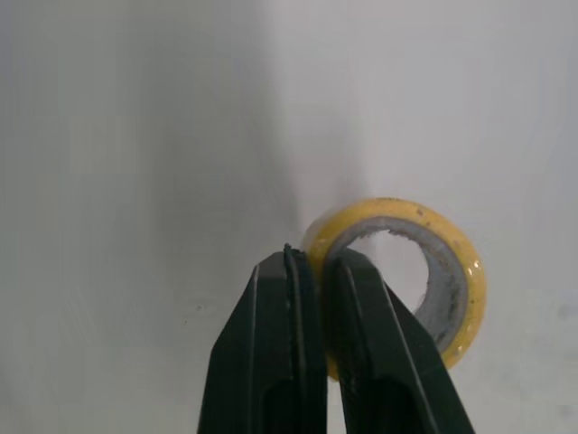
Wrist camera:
Give the pixel coordinates of the yellow tape roll.
=> (471, 285)
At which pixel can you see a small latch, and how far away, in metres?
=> I can't find the small latch in this picture.
Work out how far the surface at (283, 304) is from the camera's viewpoint.
=> around 0.068 m
